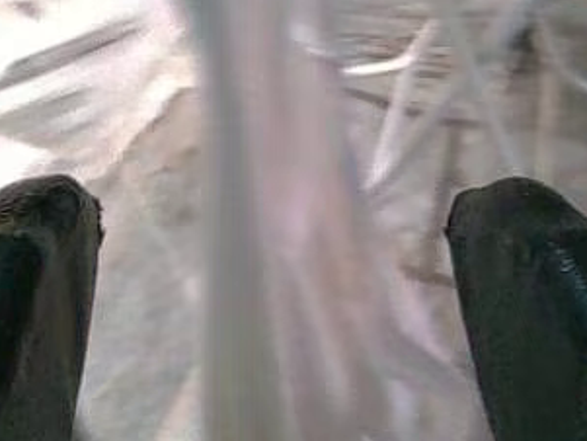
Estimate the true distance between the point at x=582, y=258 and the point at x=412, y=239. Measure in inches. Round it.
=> 44 in
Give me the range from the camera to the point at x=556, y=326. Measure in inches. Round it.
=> 3 in
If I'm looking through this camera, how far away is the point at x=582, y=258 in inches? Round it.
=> 3 in
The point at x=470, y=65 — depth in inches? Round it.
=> 35 in
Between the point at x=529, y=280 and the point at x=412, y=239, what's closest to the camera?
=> The point at x=529, y=280
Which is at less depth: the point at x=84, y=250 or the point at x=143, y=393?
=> The point at x=84, y=250
